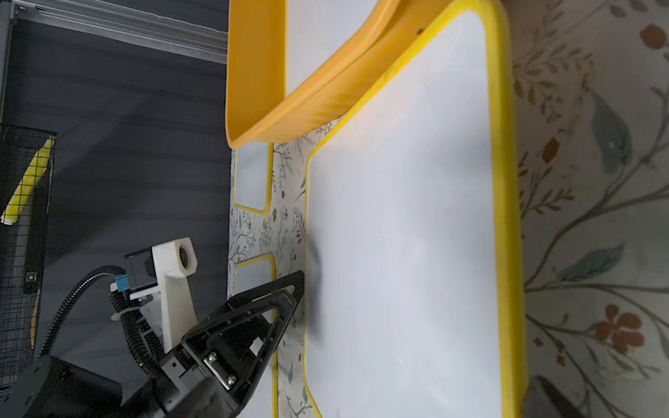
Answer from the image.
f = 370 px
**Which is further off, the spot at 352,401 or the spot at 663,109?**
The spot at 352,401 lies farther out.

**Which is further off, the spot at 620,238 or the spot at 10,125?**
The spot at 10,125 lies farther out.

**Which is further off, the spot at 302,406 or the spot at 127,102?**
The spot at 127,102 lies farther out.

